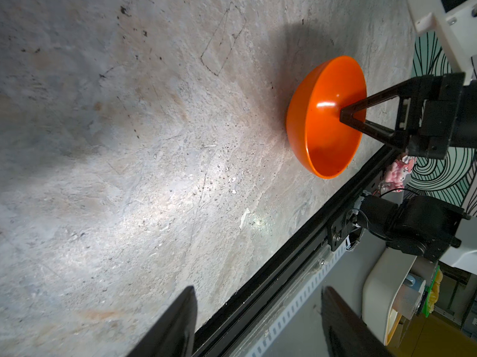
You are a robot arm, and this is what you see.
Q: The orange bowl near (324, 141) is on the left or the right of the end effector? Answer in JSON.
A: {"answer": "right"}
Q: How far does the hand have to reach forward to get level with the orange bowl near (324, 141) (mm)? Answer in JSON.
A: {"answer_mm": 183}
